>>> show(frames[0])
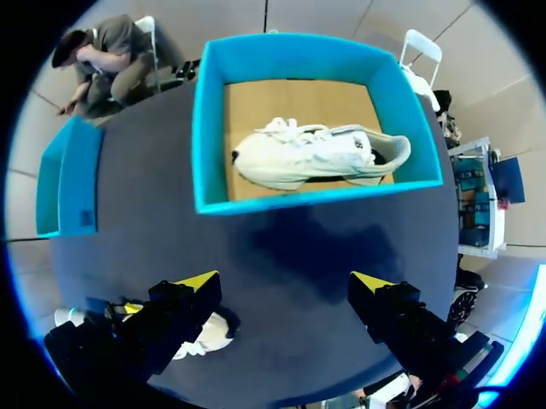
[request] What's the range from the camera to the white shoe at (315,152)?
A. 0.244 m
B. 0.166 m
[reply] A
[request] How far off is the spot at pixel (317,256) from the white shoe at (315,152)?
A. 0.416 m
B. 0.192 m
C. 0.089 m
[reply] B
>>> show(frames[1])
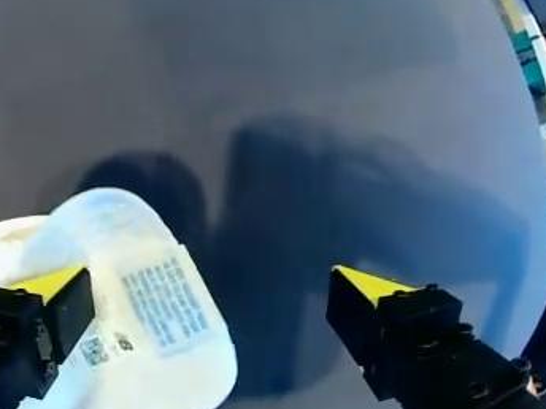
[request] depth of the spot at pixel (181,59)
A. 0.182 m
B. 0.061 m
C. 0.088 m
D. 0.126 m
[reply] A
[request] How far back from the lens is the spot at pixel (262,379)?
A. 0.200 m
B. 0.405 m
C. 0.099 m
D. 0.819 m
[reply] A
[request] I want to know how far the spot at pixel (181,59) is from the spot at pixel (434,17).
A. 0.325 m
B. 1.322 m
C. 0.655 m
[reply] A
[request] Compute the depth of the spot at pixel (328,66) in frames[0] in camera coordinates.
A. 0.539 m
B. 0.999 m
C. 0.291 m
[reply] C
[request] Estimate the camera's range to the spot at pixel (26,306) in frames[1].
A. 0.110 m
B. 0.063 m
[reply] B
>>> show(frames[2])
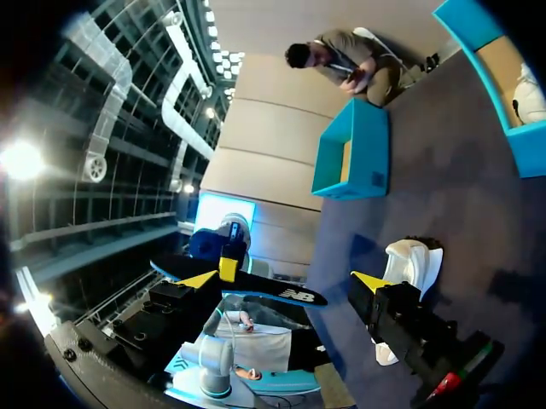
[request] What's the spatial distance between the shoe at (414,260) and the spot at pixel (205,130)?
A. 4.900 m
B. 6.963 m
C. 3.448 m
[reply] B
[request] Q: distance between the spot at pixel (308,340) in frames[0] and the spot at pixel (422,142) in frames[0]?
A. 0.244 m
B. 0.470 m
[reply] B
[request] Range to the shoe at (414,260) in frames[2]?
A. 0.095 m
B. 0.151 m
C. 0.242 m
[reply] C
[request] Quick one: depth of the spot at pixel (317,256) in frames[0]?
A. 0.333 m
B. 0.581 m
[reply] A
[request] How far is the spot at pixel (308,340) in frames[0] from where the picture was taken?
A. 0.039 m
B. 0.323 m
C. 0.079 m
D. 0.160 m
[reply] B
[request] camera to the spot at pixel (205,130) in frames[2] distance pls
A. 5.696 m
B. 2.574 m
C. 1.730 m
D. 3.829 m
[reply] A
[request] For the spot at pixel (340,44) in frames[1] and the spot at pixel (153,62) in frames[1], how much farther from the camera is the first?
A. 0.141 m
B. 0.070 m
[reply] B
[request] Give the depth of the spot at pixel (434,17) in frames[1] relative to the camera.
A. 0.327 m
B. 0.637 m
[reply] A
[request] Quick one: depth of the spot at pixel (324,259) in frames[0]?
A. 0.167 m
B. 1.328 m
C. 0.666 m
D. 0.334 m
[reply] D
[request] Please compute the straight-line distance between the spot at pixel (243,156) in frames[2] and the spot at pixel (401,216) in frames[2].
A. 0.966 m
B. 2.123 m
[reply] B
